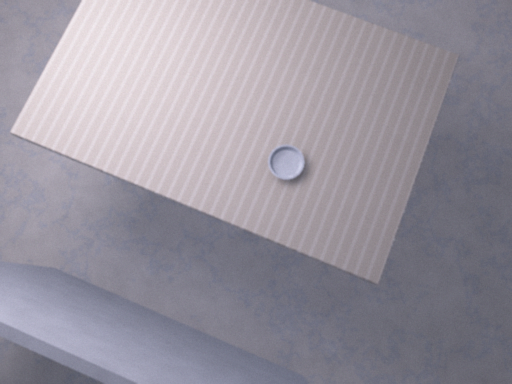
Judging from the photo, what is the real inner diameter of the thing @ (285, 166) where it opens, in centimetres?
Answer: 7.7
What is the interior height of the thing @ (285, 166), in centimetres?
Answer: 1.2
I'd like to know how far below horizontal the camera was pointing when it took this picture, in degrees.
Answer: 78
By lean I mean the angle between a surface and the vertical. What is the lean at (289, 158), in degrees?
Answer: 90
